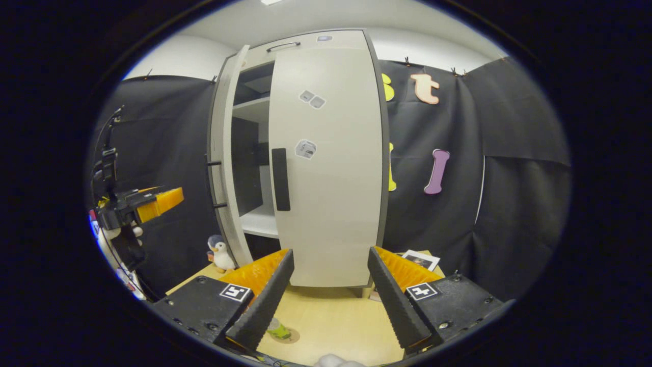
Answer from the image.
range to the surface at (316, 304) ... 462 millimetres.
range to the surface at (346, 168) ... 339 millimetres.
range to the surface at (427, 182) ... 811 millimetres.
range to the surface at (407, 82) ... 701 millimetres.
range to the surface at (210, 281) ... 64 millimetres.
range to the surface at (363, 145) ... 329 millimetres.
